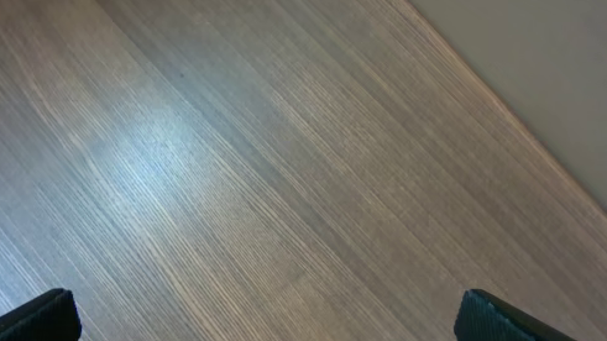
Operator: depth from camera for the spot at pixel 369,62
Use centimetres.
Robot: 43.4 cm
Operator: does the spot at pixel 469,38 exceed 80 cm in distance from the camera
Answer yes or no.
Robot: no
Operator: Report the depth value at the spot at pixel 448,101. Use centimetres.
Robot: 43.8 cm
Operator: Checking: how far is the spot at pixel 574,121 from my camera right now? Use centimetres.
Robot: 40.4 cm
